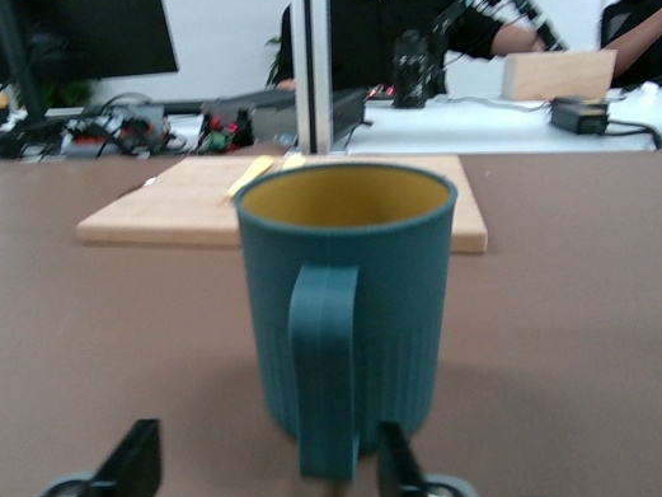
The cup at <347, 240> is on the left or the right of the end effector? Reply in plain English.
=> Right, I think.
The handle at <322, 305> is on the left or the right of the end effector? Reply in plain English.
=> Right, I think.
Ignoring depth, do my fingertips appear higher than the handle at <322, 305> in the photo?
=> No.
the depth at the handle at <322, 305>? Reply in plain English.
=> Estimated at 0.141 m.
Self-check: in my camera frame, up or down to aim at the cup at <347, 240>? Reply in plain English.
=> It has to go up to point at the cup at <347, 240>.
